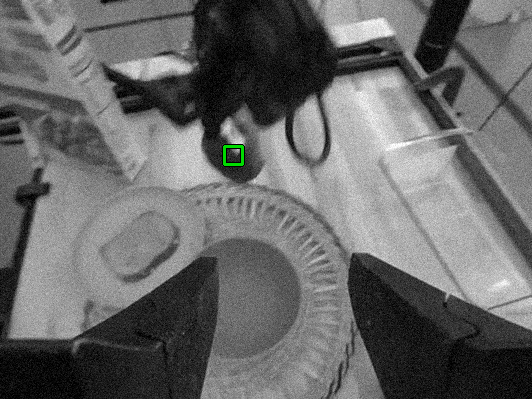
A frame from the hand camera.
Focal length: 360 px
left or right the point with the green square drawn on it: left
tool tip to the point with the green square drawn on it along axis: 327 mm
